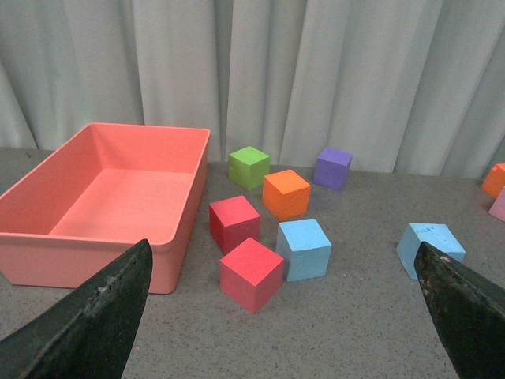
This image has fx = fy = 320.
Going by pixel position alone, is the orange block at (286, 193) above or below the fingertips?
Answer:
above
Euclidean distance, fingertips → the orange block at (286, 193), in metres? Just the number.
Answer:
0.433
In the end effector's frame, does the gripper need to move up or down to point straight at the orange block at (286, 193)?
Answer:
down
